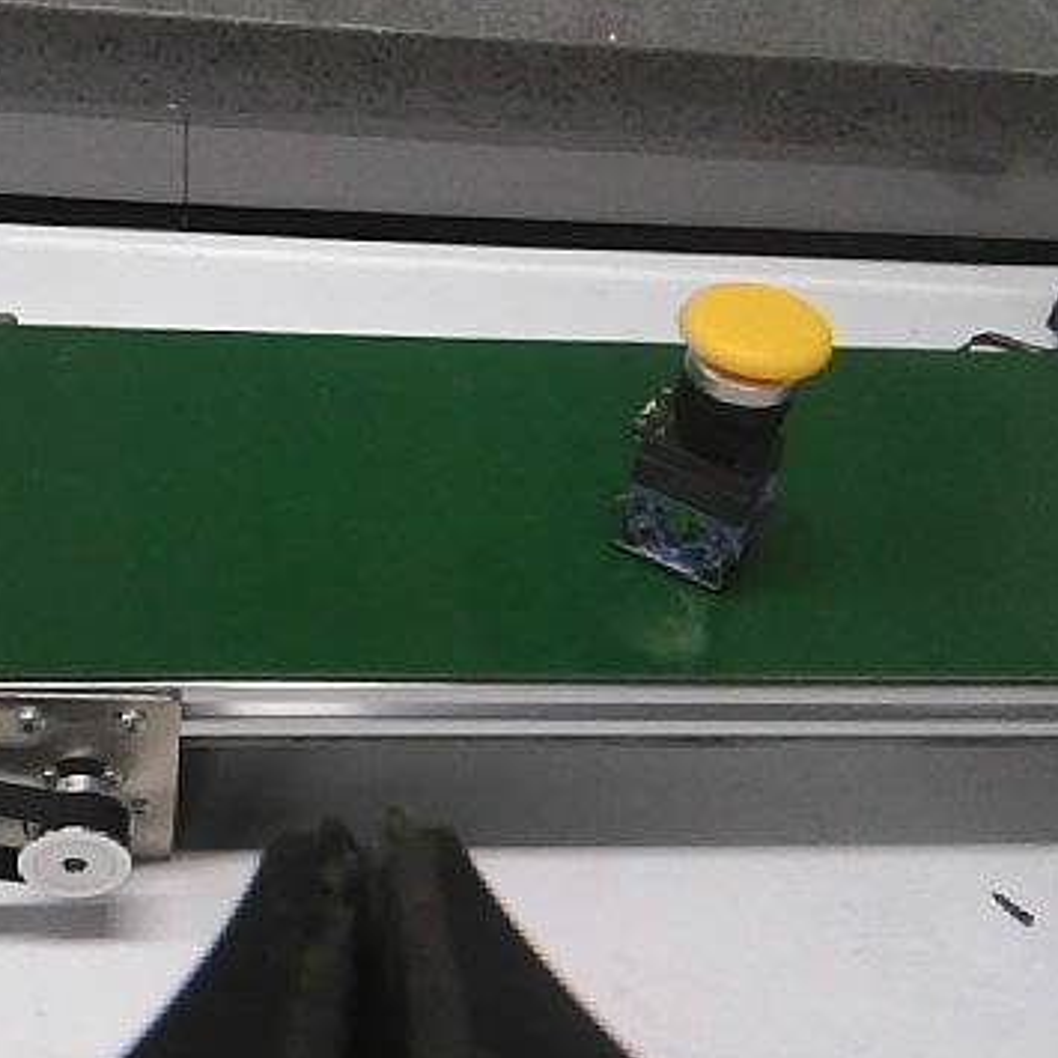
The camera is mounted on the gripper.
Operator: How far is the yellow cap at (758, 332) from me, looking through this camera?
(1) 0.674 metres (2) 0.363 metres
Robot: 2
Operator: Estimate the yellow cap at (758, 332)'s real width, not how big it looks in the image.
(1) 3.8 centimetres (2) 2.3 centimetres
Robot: 1
